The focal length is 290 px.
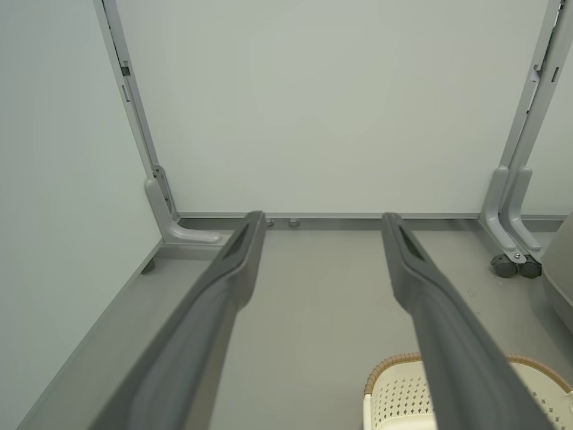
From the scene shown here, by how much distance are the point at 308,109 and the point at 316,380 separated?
0.599 meters

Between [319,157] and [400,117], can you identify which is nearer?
[400,117]

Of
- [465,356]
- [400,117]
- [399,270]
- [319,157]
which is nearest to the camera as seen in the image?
[465,356]

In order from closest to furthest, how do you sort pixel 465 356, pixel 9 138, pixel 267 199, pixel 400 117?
pixel 465 356, pixel 9 138, pixel 400 117, pixel 267 199

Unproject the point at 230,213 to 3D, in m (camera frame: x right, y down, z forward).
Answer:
(-0.168, -0.006, 0.909)

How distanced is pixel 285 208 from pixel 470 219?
2.047ft

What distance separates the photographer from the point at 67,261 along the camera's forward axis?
52.8 centimetres

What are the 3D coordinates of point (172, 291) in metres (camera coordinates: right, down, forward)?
(-0.286, 0.193, 0.772)

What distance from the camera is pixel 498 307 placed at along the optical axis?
64.5cm

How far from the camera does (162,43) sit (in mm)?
667

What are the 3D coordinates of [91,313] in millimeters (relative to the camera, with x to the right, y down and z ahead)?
(-368, 186, 586)

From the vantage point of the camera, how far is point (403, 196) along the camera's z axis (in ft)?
2.711

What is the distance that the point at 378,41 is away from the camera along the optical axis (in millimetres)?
620

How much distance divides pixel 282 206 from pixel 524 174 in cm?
68.9

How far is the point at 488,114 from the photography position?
0.678 meters

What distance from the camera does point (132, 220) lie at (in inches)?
27.30

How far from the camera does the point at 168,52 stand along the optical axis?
2.218 ft

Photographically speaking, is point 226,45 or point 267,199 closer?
point 226,45

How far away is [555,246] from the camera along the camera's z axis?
0.550 metres

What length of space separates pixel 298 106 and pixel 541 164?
2.244ft

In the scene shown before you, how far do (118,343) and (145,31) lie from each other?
27.08 inches

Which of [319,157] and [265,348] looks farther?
[319,157]

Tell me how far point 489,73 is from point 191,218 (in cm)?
91.2
